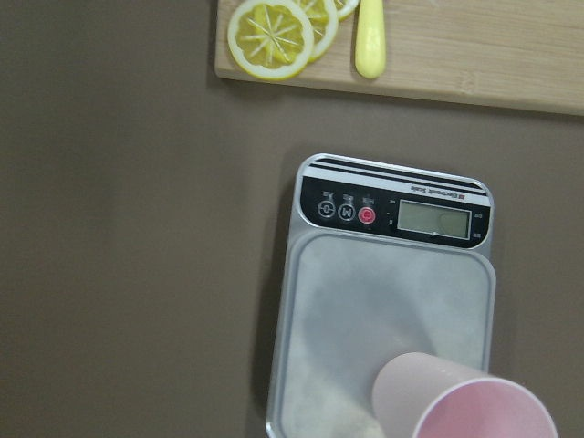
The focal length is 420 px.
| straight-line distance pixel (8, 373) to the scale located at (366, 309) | 0.246 metres |
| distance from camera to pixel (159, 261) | 0.302 metres |
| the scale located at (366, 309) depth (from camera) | 0.282 metres |
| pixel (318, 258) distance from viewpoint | 0.280 metres |
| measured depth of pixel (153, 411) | 0.297 metres |
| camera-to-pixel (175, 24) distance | 0.311 metres |
